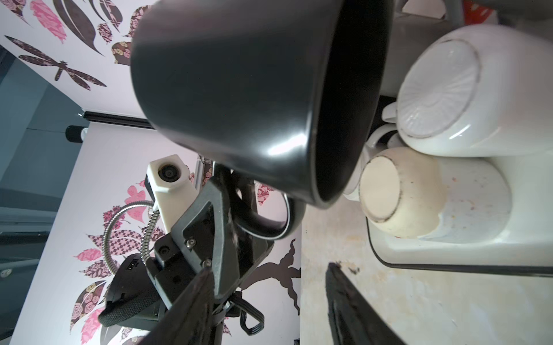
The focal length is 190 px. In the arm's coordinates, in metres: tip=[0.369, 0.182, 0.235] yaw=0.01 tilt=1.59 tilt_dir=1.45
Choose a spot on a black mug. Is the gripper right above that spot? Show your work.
Black mug: pixel (256, 77)
Going straight down, the gripper lands: right of the picture
Offset right in the picture ≈ 0.081 m (as if seen from straight overhead; perspective puts the point's pixel left of the landing spot)
Offset up in the picture ≈ -0.010 m
Picture right, in the arm's axes = (cos(yaw), sin(yaw)) = (cos(0.01), sin(0.01)) = (1.000, 0.010)
Picture up, in the arm's axes = (-sin(yaw), cos(yaw)) = (-0.010, 1.000)
Move = offset right · picture right + offset up · picture up = 0.081 · (1.000, 0.010) + (-0.010) · (-0.010, 1.000) = (0.081, -0.009) m
Target = tip + move = (0.369, 0.182) + (0.081, -0.009) = (0.450, 0.173) m
Distance to move = √(0.081² + (-0.009)²) = 0.081 m
Lined up (within 0.02 m)? 0.081 ≥ 0.02, so no
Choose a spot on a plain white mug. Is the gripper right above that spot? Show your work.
Plain white mug: pixel (475, 98)
Going straight down, the gripper lands: right of the picture
Offset right in the picture ≈ 0.098 m (as if seen from straight overhead; perspective puts the point's pixel left of the landing spot)
Offset up in the picture ≈ 0.059 m
Picture right, in the arm's axes = (cos(yaw), sin(yaw)) = (cos(0.01), sin(0.01)) = (1.000, 0.010)
Picture up, in the arm's axes = (-sin(yaw), cos(yaw)) = (-0.010, 1.000)
Move = offset right · picture right + offset up · picture up = 0.098 · (1.000, 0.010) + 0.059 · (-0.010, 1.000) = (0.097, 0.060) m
Target = tip + move = (0.369, 0.182) + (0.097, 0.060) = (0.466, 0.242) m
Distance to move = √(0.097² + 0.060²) = 0.114 m
Lined up (within 0.02 m)? 0.114 ≥ 0.02, so no
